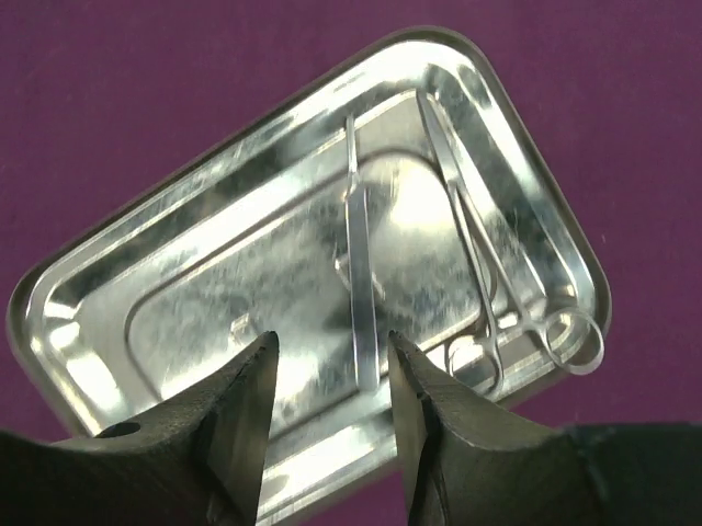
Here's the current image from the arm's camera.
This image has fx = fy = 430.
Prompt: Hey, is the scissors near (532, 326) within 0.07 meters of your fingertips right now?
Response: No.

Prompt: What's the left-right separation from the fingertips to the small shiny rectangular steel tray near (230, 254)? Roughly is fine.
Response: Left by 0.05 meters.

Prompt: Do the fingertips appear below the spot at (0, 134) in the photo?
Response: Yes.

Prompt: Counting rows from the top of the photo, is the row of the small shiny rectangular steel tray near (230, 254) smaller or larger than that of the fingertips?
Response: Smaller.

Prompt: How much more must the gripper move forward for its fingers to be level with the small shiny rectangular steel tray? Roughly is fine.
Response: 0.06 meters.

